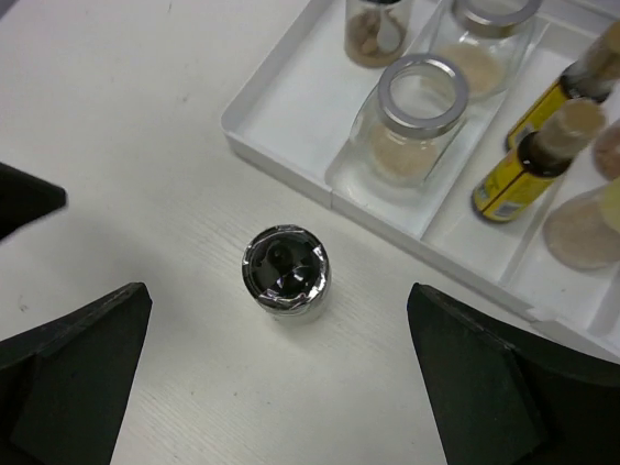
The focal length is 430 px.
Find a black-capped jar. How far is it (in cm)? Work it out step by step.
Pixel: (377, 12)
Edges: (346, 16), (409, 19)
Apparent size = √((409 - 346)² + (19 - 16)²) = 63 px
True size ≈ 6.0 cm
Depth = focal length · true size / apparent size = 430 · 6.0 / 63 = 41.0 cm
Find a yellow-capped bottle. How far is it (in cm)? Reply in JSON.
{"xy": [600, 223], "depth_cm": 32.1}
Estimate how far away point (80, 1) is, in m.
0.538
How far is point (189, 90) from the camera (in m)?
0.481
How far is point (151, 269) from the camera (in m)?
0.427
